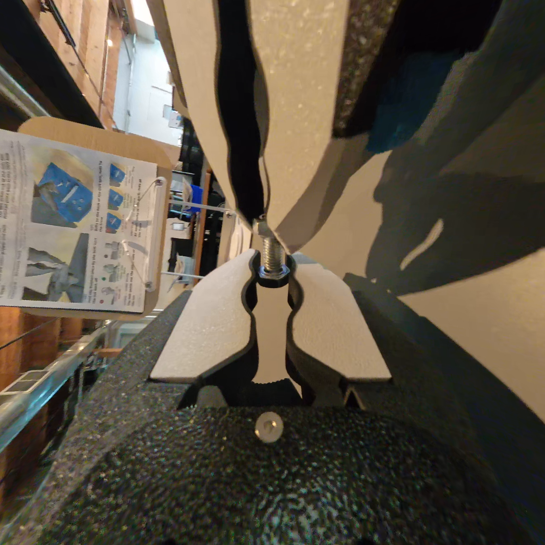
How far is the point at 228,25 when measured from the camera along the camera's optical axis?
6.2 cm

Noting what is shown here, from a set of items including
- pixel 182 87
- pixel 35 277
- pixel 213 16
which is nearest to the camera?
pixel 213 16

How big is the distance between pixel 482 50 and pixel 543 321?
10.9cm

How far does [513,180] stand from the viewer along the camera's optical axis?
8.0 centimetres

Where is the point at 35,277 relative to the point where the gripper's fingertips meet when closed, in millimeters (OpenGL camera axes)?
(-405, -20, -248)

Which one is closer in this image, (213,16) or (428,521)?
(428,521)

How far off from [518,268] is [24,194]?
59.4cm

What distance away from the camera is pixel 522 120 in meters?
0.08

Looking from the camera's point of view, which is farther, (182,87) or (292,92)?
(182,87)

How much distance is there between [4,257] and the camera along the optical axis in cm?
37.8

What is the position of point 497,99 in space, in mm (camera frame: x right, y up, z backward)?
(86, 66, -88)

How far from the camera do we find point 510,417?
0.245 feet

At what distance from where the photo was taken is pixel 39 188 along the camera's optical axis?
0.38m

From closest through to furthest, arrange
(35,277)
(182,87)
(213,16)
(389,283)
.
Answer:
(213,16)
(182,87)
(389,283)
(35,277)

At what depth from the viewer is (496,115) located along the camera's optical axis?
8.7 cm

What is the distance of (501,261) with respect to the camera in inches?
3.19

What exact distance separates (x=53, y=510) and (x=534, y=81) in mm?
172

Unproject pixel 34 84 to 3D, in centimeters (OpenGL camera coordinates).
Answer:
(-313.1, 247.1, -300.5)

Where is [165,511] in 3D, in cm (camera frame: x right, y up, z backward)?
(-1.8, -4.0, -3.8)

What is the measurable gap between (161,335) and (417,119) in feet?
0.32

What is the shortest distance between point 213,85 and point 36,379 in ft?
17.20

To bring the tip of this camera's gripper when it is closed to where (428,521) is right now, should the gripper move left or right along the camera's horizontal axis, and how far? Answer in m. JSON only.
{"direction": "right", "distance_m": 0.026}

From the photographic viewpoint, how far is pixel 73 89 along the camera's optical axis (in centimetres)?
310.3

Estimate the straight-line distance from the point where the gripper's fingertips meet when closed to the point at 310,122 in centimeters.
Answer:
9.2

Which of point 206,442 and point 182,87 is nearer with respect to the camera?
point 206,442

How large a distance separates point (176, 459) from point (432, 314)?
4.21 inches

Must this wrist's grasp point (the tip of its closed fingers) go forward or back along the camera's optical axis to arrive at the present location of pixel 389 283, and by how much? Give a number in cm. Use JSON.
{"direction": "back", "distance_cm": 2.0}
